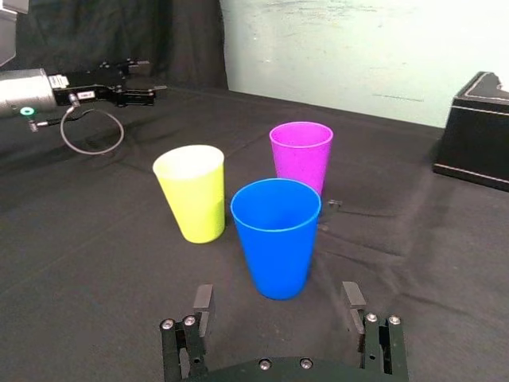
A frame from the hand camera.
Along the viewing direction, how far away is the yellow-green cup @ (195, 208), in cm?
Maybe 27.9 cm.
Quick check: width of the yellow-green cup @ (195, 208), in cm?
Somewhere near 5.3 cm.
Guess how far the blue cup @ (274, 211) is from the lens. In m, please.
Maybe 0.263 m.
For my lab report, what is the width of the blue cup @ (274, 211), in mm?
Looks like 54 mm.
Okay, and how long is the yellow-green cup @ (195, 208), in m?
About 0.094 m.
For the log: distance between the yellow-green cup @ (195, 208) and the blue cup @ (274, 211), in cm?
About 7.1 cm apart.
